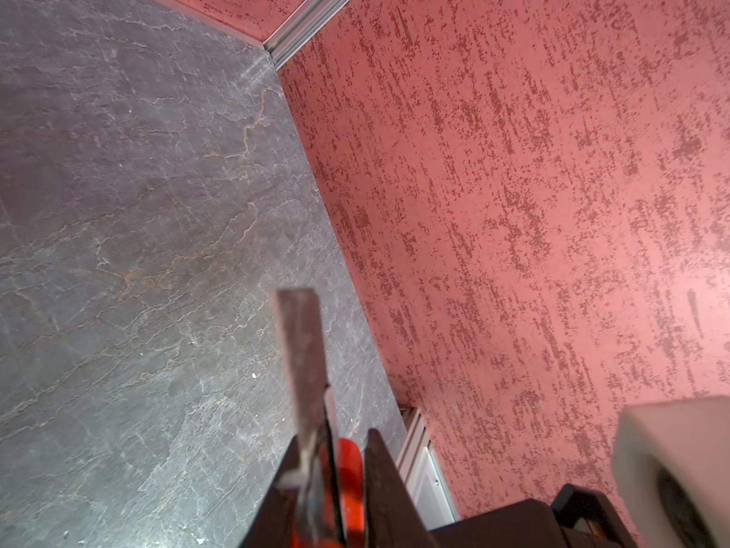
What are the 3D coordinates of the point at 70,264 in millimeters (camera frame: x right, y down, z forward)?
(-233, -7, 223)

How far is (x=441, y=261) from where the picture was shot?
0.566 m

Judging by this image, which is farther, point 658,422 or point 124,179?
point 124,179

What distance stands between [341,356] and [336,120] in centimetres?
40.3

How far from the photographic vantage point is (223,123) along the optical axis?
0.397 metres

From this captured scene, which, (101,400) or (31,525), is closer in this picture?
(31,525)

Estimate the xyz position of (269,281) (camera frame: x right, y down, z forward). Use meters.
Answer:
(-0.128, 0.009, 0.401)

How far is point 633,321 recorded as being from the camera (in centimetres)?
47.7

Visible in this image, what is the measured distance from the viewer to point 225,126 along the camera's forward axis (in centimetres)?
39.8

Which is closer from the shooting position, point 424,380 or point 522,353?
point 522,353

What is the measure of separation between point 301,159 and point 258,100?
0.353ft

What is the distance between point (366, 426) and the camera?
19.64 inches

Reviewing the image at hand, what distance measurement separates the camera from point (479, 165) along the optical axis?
19.74 inches

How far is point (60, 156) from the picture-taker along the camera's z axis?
233 millimetres

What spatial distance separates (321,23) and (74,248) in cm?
52.6

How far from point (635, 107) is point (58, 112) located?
0.627 metres

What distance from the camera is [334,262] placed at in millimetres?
541

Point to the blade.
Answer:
(299, 350)
